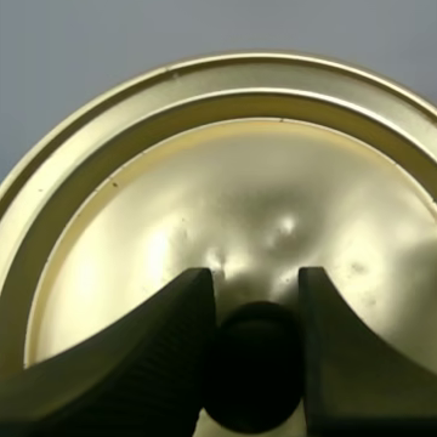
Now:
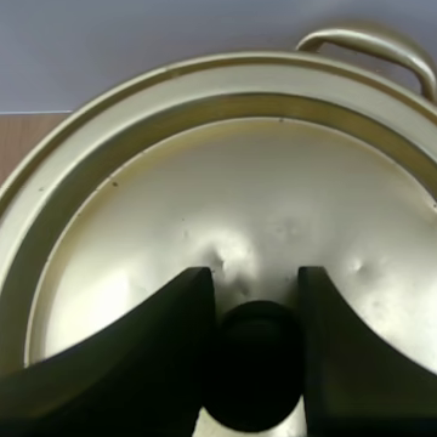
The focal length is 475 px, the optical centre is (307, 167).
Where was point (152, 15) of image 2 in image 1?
hidden
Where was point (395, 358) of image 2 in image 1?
on the gripper
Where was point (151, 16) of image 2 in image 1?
hidden
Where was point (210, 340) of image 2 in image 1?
on the gripper
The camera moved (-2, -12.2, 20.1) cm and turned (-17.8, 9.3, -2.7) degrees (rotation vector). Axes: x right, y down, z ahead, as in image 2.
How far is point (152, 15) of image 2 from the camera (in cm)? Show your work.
Same point in image 1: hidden, so can't triangulate
Estimated depth ≈ 15.9 cm
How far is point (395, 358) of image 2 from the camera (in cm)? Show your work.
Same point in image 1: it moves with the camera, so can't triangulate
Estimated depth ≈ 7.1 cm
